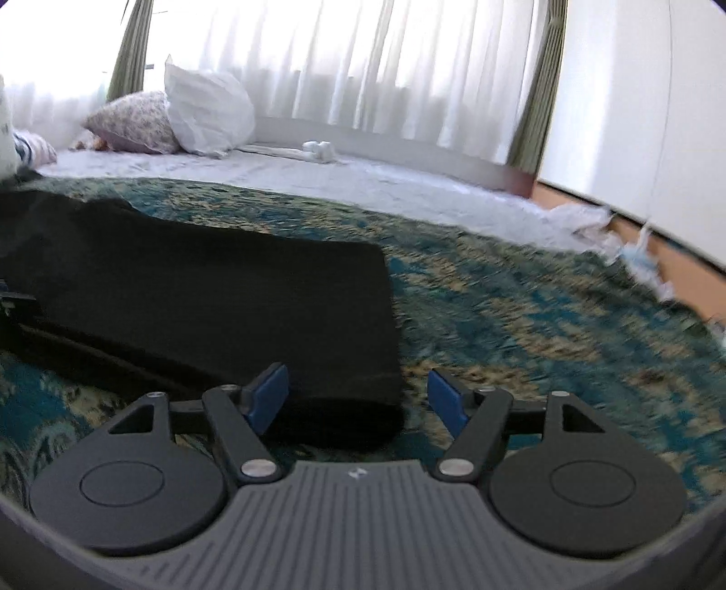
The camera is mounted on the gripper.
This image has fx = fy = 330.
In terms of distance to the camera, between the spot at pixel (264, 196) and the spot at pixel (489, 383) the larger belongs to the spot at pixel (264, 196).
The depth at the spot at pixel (582, 387) is 0.220 m.
The spot at pixel (623, 184) appears at a camera distance of 0.885 m.
In this photo, of the spot at pixel (439, 290) and the spot at pixel (513, 143), the more distant one is the spot at pixel (513, 143).
The camera sees the spot at pixel (278, 287) at a depth of 0.216 m.
